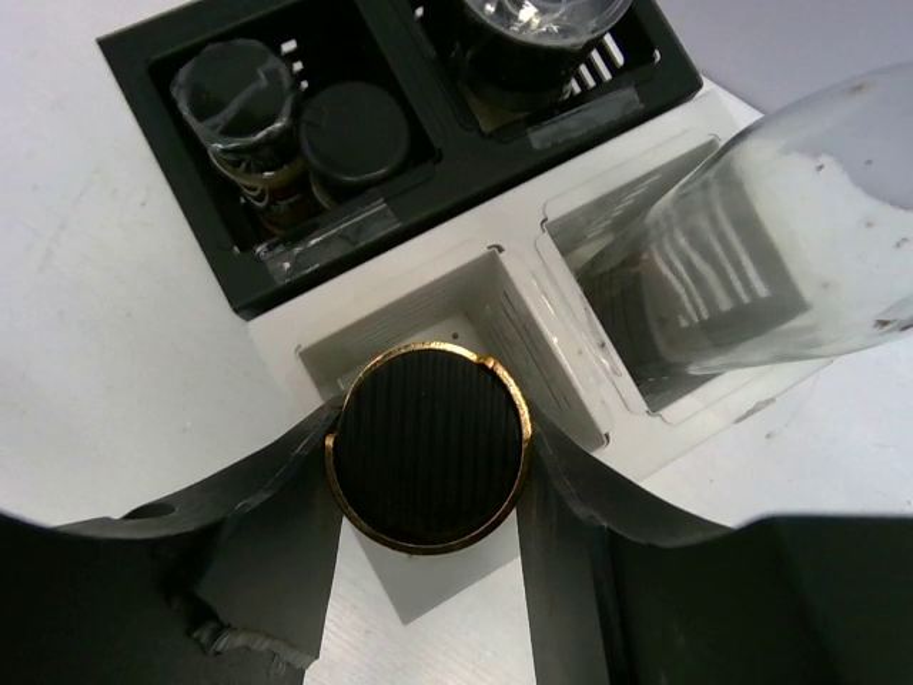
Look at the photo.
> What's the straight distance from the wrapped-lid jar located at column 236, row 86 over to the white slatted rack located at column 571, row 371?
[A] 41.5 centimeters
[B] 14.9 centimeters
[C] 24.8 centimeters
B
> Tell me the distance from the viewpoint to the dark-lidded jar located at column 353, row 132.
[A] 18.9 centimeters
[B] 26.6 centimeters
A
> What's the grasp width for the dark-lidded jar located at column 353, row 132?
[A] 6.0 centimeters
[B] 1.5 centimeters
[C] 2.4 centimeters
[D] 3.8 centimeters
D
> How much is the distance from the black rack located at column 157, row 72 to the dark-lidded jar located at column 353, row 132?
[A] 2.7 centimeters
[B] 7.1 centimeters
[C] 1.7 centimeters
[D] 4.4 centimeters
B
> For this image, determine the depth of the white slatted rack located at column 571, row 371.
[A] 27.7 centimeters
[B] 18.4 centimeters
B
